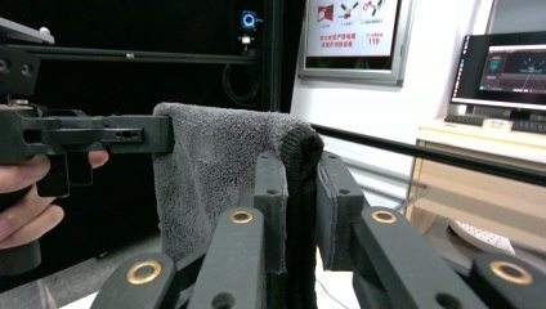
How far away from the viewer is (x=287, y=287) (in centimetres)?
9.7

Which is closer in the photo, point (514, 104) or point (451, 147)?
point (451, 147)

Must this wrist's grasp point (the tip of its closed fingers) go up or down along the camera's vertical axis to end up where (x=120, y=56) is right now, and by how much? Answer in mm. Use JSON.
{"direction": "up", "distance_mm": 375}

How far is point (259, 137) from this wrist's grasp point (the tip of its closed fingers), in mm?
26

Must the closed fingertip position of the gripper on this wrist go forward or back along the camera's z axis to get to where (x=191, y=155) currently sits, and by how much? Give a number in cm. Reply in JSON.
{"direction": "forward", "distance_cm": 6.9}

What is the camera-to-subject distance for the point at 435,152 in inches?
39.43

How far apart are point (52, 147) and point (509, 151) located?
1.40m

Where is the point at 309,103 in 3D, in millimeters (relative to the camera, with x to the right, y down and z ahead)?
(229, -312, 1723)

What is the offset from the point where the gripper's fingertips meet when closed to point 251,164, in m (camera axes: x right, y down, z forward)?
(-0.019, -0.002, 0.025)

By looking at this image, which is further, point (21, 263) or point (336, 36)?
point (336, 36)

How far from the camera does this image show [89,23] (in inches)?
38.89

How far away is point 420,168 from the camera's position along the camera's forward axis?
1.39 m

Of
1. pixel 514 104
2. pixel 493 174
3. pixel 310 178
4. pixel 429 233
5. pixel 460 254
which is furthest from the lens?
pixel 429 233

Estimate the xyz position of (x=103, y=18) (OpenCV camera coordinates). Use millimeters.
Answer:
(-617, -496, 1015)

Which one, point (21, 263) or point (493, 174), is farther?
point (493, 174)

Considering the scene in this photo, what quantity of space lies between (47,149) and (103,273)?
1.49 metres

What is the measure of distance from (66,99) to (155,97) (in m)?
0.33

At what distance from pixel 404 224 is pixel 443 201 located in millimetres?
1516

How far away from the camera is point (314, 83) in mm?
1664

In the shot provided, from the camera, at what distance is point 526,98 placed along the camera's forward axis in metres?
1.34

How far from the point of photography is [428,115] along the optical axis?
1.37m

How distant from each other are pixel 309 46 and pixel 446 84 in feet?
2.50

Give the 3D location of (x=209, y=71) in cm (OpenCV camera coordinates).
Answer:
(-31.9, -41.8, 141.0)

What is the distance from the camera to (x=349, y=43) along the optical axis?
56.86 inches

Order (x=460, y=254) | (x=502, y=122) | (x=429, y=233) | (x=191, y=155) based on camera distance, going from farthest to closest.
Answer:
(x=429, y=233)
(x=460, y=254)
(x=502, y=122)
(x=191, y=155)

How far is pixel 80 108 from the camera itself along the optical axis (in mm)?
1073

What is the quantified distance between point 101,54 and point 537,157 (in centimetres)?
164.0
